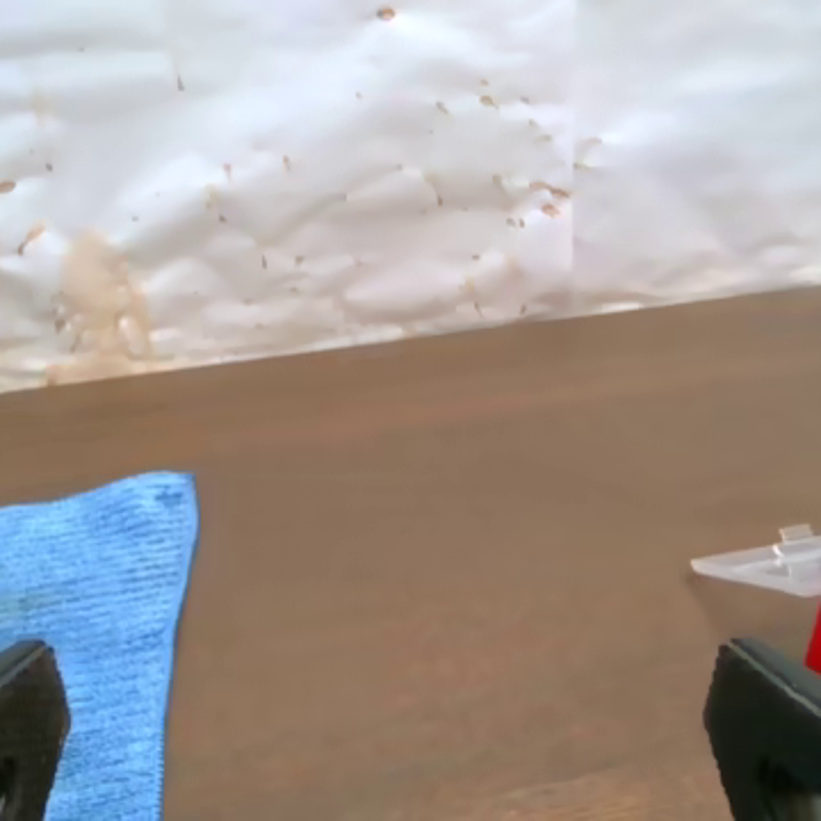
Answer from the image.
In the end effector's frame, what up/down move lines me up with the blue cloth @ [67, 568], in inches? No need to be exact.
Down: 7 inches.

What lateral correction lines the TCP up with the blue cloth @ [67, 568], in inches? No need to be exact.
Left: 7 inches.

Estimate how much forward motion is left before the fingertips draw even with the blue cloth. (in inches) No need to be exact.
9 inches.

